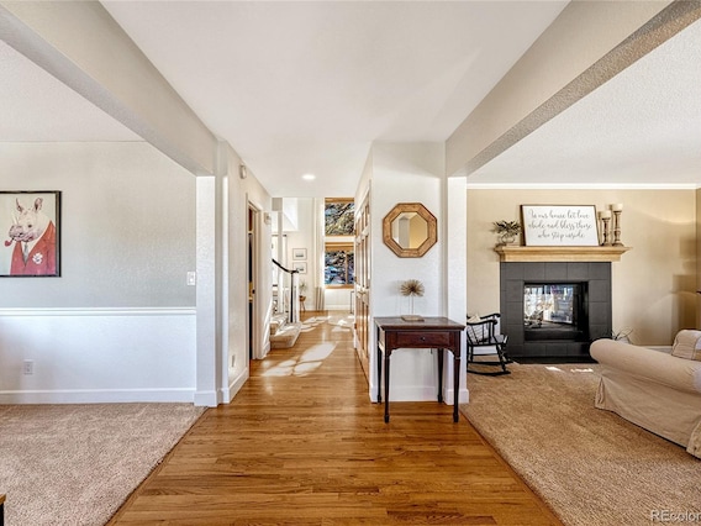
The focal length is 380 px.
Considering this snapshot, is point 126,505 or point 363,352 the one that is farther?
point 363,352

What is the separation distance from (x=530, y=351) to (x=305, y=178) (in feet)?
12.4

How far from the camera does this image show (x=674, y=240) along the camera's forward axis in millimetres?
5530

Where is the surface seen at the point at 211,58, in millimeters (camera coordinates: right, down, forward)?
(-761, -1117, 2053)

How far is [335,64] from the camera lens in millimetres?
2139

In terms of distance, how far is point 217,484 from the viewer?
7.09 feet

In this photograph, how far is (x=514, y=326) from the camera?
5300 millimetres

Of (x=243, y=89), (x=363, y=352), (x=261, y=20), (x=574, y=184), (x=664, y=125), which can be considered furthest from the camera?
(x=574, y=184)

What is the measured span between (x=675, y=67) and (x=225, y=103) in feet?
9.27

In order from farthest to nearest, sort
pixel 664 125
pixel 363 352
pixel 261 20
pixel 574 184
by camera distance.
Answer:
pixel 574 184 → pixel 363 352 → pixel 664 125 → pixel 261 20

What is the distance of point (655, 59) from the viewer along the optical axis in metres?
2.28

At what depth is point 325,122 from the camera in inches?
118

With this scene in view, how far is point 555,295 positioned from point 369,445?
4.13 metres

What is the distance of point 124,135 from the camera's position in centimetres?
326

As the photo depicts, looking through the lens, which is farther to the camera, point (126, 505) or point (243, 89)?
point (243, 89)

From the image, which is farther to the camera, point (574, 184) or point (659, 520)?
point (574, 184)

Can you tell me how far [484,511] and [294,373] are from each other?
2745 millimetres

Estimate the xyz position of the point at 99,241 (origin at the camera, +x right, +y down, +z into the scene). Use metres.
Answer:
(-2.29, -0.20, 3.39)

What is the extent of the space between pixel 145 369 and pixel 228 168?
201cm

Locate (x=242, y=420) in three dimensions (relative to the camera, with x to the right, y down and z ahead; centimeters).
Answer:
(-87, 127, 304)

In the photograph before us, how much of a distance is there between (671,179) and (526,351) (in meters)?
2.99

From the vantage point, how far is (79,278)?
133 inches

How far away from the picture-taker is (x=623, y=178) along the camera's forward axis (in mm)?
5172
